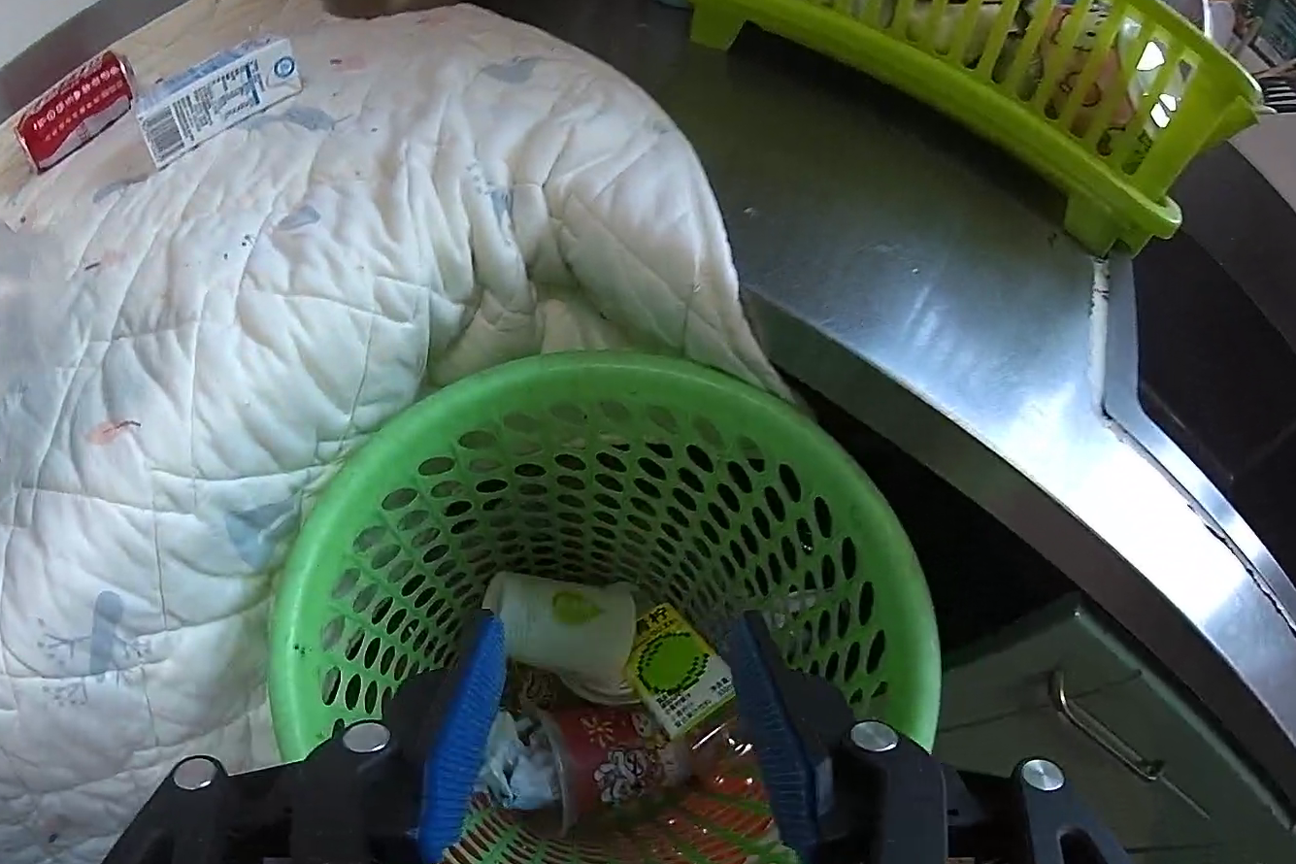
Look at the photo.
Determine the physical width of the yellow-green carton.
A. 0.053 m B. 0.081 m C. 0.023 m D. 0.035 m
A. 0.053 m
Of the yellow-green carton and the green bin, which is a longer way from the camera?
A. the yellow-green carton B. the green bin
A. the yellow-green carton
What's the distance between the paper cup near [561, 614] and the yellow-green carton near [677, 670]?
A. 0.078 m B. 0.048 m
A. 0.078 m
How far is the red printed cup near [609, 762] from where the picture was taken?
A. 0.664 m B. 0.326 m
B. 0.326 m
